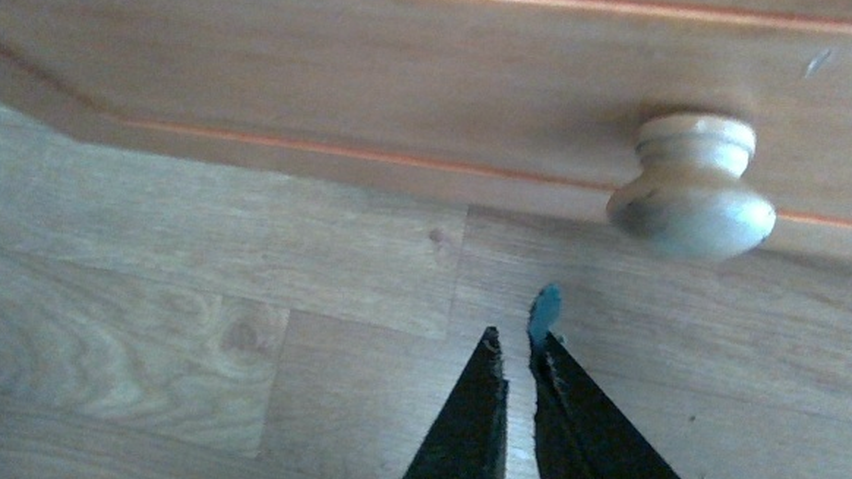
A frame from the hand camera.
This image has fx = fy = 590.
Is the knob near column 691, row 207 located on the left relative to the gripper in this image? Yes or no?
No
